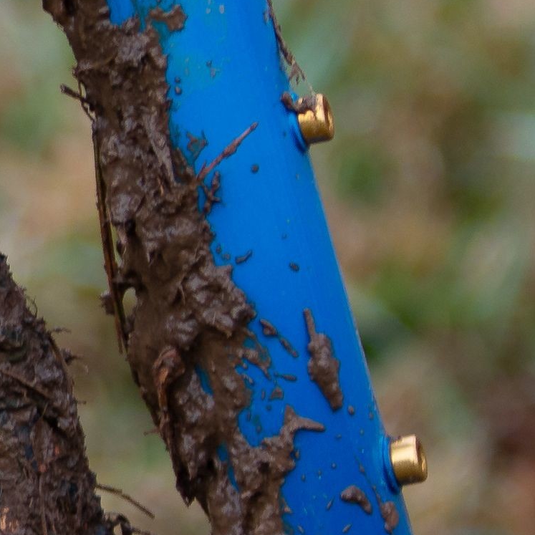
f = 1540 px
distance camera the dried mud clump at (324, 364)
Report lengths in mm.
279
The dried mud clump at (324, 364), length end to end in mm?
19
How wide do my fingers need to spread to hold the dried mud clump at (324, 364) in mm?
6
